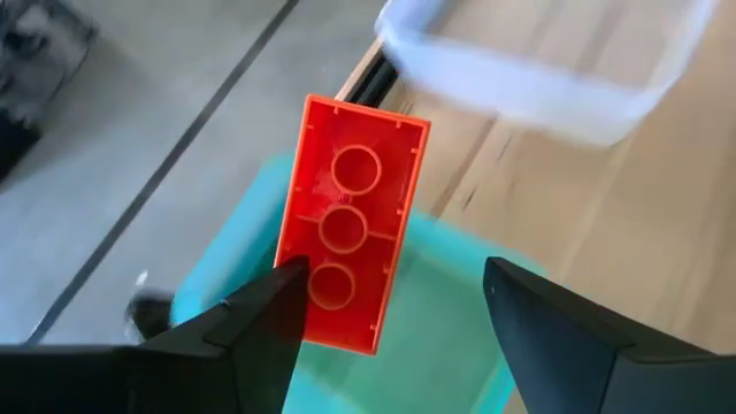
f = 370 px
6 cm of clearance, enough for the red block?
(1) Yes
(2) No
Answer:
1
Please, the length of the red block?
(1) 6.9 cm
(2) 14.2 cm
Answer:
1
If I'm looking through this camera, how far away is the red block?
(1) 23.0 cm
(2) 4.9 cm
(3) 49.5 cm
(4) 10.7 cm
Answer:
4
